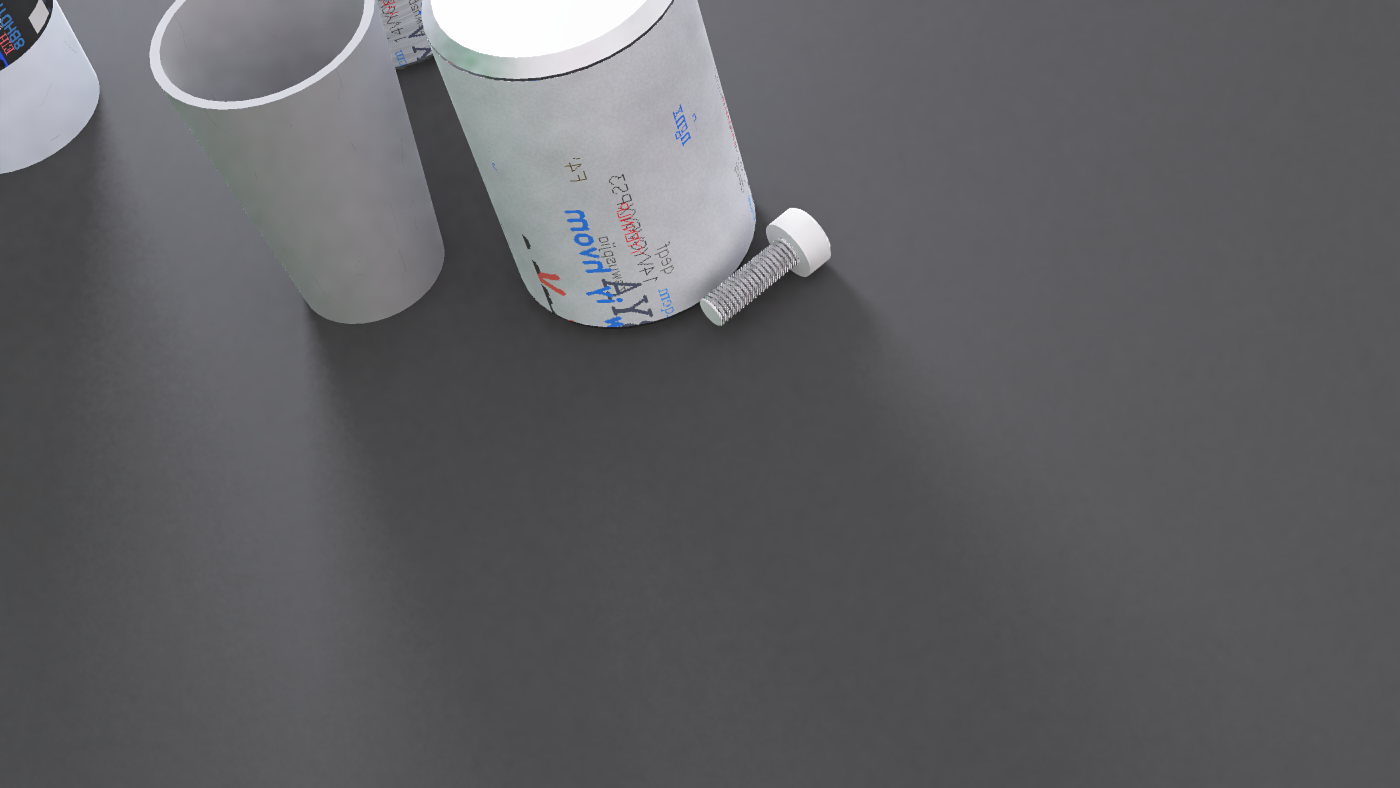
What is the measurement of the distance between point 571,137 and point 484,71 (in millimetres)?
30

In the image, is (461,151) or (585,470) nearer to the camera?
(585,470)

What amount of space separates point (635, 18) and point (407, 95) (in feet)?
0.610

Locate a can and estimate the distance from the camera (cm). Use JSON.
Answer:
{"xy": [600, 149], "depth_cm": 67.4}

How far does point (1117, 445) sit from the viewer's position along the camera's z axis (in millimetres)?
669

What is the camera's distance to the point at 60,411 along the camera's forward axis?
76.3 cm

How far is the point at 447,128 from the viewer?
31.80 inches

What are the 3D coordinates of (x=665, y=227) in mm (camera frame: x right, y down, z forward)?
(-10, -47, 702)

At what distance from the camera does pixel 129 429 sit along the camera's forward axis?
75.1 cm

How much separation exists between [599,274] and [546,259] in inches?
0.64

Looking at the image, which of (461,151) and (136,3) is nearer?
(461,151)

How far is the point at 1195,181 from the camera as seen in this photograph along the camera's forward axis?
72.4 centimetres

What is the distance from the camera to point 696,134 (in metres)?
0.691

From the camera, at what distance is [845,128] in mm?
769

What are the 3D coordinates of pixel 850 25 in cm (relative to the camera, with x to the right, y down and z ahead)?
(4.9, -11.9, 79.8)

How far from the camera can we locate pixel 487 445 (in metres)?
0.717

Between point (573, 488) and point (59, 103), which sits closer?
point (573, 488)

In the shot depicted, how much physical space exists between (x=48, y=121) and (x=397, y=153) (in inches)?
6.89
